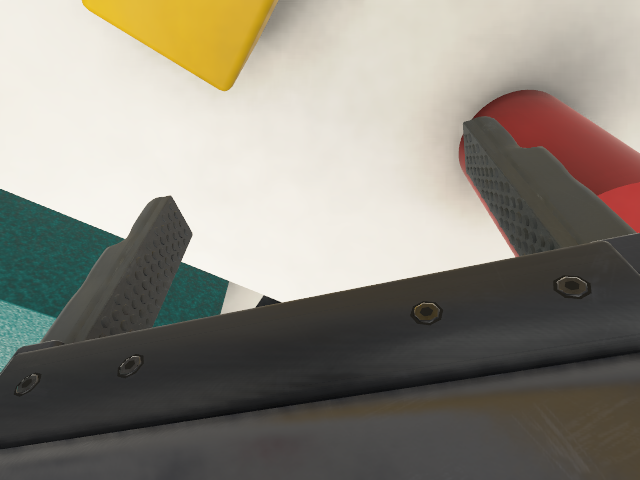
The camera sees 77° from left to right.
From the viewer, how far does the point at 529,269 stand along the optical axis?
0.205 ft

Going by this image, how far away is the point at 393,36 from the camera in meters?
0.195

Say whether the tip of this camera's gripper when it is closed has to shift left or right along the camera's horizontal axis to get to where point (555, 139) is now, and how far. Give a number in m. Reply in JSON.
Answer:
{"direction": "right", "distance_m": 0.098}

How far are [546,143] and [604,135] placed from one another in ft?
0.070

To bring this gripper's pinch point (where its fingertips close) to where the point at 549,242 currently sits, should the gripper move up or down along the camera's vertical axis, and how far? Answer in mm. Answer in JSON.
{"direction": "down", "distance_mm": 22}

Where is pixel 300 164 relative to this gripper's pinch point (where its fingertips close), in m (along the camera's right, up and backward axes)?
(-0.010, 0.022, -0.081)

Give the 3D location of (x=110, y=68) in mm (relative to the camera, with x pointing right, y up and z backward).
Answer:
(-106, 87, -204)

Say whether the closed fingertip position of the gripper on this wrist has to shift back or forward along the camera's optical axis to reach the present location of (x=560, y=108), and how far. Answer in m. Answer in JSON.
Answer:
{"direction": "forward", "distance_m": 0.032}

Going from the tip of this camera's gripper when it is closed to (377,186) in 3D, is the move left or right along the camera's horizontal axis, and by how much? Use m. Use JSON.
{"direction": "right", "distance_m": 0.037}

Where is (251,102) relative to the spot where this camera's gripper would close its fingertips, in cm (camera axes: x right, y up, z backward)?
(-3.5, 5.1, -6.0)

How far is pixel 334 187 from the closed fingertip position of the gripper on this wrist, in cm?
9.1

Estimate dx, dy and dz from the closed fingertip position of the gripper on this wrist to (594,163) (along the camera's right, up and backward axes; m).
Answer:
(0.100, 0.005, 0.010)

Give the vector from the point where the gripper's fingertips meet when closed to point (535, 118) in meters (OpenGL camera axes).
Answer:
(0.099, 0.033, -0.028)

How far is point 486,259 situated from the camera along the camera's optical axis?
0.278 metres

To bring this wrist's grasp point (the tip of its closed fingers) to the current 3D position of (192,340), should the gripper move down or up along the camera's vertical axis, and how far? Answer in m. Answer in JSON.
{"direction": "down", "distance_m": 0.039}

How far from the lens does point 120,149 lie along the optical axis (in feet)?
0.756

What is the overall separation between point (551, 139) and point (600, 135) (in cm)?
1.7

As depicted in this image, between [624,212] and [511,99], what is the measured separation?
92 mm

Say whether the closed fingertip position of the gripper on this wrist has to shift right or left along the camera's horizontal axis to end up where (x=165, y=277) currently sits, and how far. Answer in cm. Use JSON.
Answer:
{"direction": "left", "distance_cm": 5.2}

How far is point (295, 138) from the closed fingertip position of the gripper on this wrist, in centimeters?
8.1
